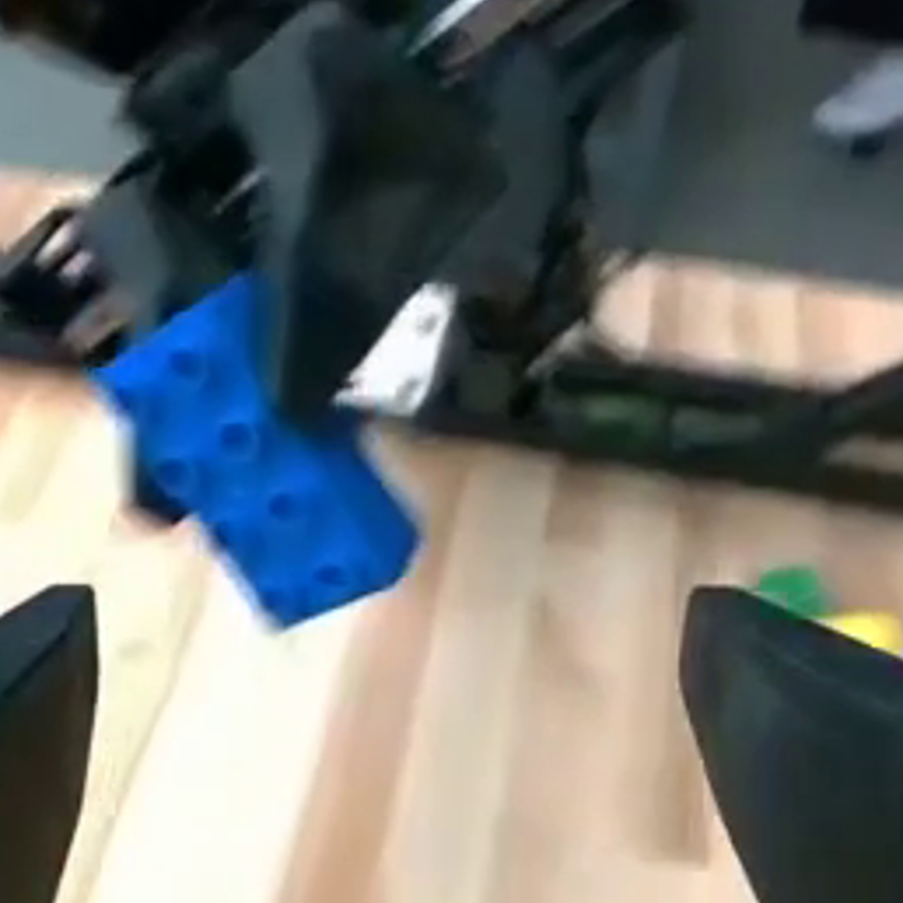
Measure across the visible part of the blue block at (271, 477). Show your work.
Physical size ≈ 6.2 cm
Opposite edges: (162, 328), (359, 596)
Size in pixels = √((359 - 162)² + (596 - 328)²) = 333 px
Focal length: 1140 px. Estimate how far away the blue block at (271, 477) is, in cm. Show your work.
Depth = focal length × physical size / size in pixels = 1140 × 6.2 / 333 = 21.2 cm
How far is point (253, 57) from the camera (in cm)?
22.8
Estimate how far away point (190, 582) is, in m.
0.57
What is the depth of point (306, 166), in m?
0.22
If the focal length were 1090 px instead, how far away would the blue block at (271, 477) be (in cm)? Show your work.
Depth = focal length × physical size / size in pixels = 1090 × 6.2 / 333 = 20.3 cm
